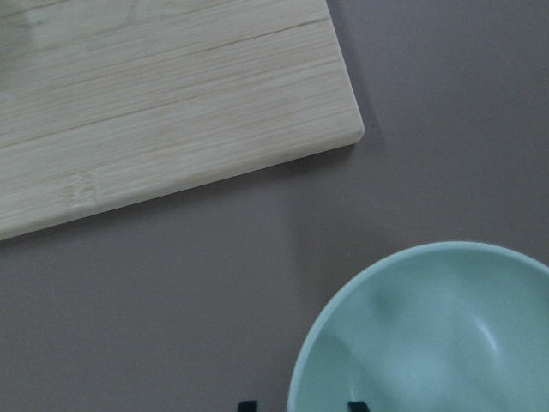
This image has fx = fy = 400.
Query: What distance separates pixel (519, 28) from the camera?
Result: 22.5 centimetres.
Query: From the camera, how far is pixel (286, 40)?
Result: 20.5 centimetres.
Query: Kindly provide the distance between pixel (37, 186) and pixel (245, 355).
Result: 13.3 centimetres.
Query: Please report the distance between the lens and pixel (434, 367).
Result: 20.5 centimetres.
Query: Compute the norm of the vector from pixel (198, 199) to pixel (519, 28).
Result: 20.5 centimetres.
Query: What depth would a depth sensor at the camera report for pixel (198, 199)?
Result: 21.2 centimetres.
